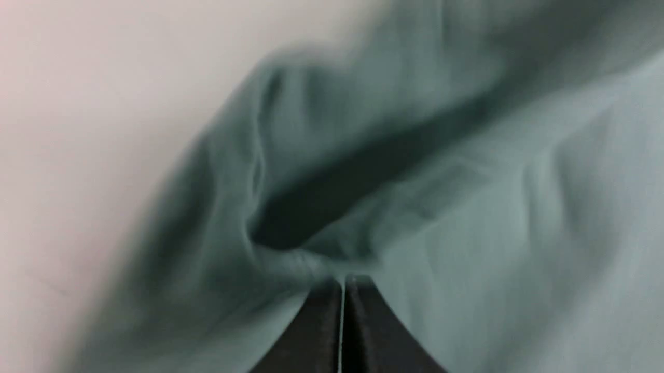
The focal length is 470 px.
Query: What's the camera's distance to the surface at x=354, y=325?
A. 0.05 meters
B. 0.16 meters
C. 0.09 meters
D. 0.28 meters
Result: C
Query: Could you check if the surface at x=201, y=62 is closer to the camera than 0.084 meters?
A. Yes
B. No
Result: B
Query: Of the surface at x=216, y=40 and the surface at x=367, y=305, which lies nearer to the camera?
A. the surface at x=367, y=305
B. the surface at x=216, y=40
Result: A
Query: Find the distance between the surface at x=14, y=231 and the camera.
A. 0.07 meters
B. 0.02 meters
C. 0.03 meters
D. 0.13 meters
Result: D
Query: How far into the scene is the surface at x=12, y=265, counting from the camera?
A. 0.13 meters
B. 0.08 meters
Result: A
Query: How far away does the surface at x=179, y=55 sit from the point where this was shot?
A. 0.07 meters
B. 0.14 meters
C. 0.27 meters
D. 0.04 meters
Result: B
